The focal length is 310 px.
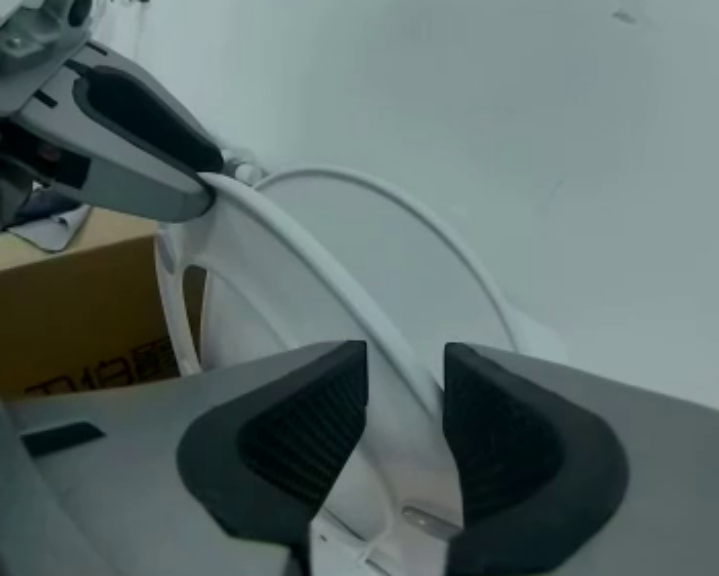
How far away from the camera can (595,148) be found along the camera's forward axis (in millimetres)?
251

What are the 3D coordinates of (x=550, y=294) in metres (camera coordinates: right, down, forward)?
(0.230, 0.018, 0.344)

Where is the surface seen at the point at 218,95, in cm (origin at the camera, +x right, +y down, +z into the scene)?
(-36.5, -44.4, 63.8)

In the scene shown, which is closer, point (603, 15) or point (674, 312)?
point (603, 15)

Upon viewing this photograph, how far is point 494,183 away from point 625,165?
15.4cm

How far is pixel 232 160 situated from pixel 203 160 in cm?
38.1

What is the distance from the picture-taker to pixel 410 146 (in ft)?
1.264

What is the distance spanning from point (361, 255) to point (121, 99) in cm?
18.0

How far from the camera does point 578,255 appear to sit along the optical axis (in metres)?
0.307

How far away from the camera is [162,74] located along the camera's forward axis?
0.837 metres

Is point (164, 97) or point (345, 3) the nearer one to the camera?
point (164, 97)

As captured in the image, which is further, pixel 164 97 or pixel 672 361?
pixel 672 361

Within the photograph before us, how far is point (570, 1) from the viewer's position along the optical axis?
0.193 meters

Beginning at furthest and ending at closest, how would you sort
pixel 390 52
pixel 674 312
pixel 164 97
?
pixel 390 52 → pixel 674 312 → pixel 164 97

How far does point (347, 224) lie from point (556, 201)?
0.250 metres

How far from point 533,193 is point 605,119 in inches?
4.62

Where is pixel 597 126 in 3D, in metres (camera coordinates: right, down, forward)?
(0.254, -0.159, 0.240)

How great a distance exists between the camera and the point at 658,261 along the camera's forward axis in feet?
0.833

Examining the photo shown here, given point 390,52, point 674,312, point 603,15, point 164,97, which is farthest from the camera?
point 390,52

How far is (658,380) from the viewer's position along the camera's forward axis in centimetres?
29.9

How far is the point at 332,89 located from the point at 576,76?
0.362 metres

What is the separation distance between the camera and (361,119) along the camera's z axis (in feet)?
1.372

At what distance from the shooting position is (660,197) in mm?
228
